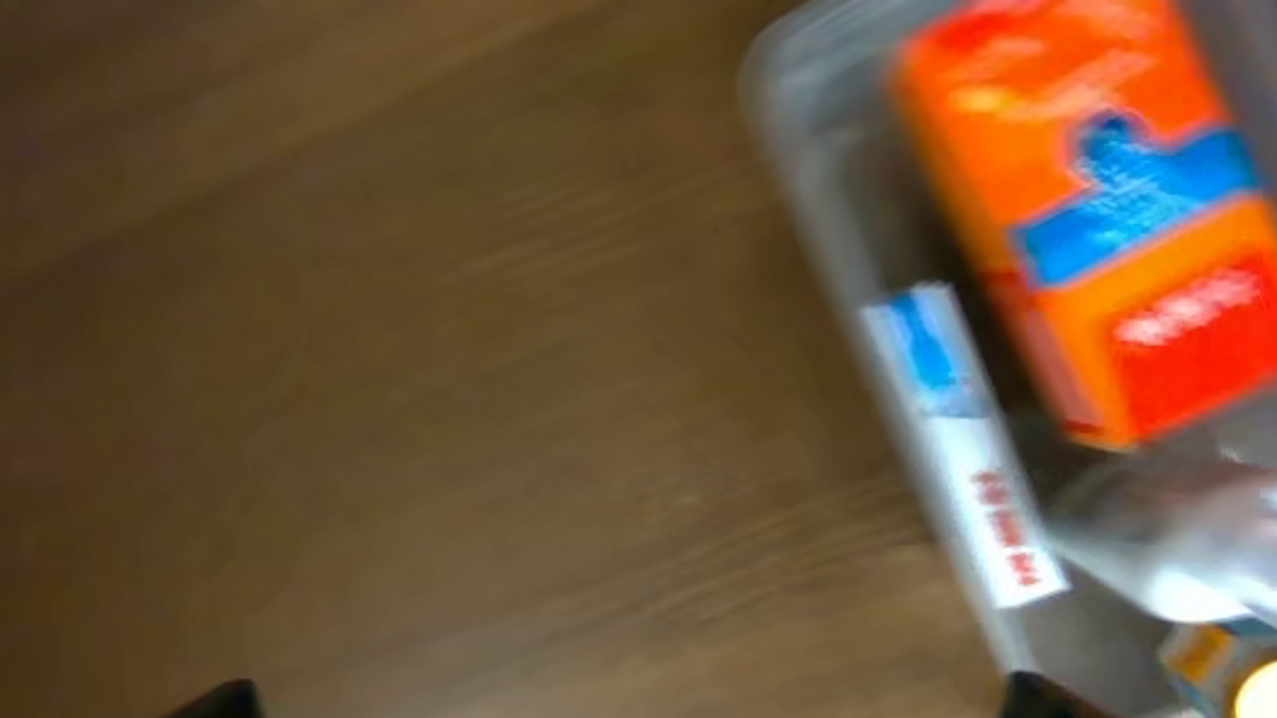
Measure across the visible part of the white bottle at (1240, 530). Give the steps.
Physical size ~ 4.7 cm
Edge pixels: (1224, 618), (1253, 468)
Size in pixels = sqrt((1253 - 1224)**2 + (618 - 468)**2) = 153 px
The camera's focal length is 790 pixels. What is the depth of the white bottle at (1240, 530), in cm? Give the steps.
Depth = focal length * physical size / size in pixels = 790 * 4.7 / 153 = 24.3 cm
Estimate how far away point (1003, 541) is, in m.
0.283
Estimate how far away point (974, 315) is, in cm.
32.7
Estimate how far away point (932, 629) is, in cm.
34.6
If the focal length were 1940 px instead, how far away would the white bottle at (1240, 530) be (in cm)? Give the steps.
Depth = focal length * physical size / size in pixels = 1940 * 4.7 / 153 = 59.6 cm
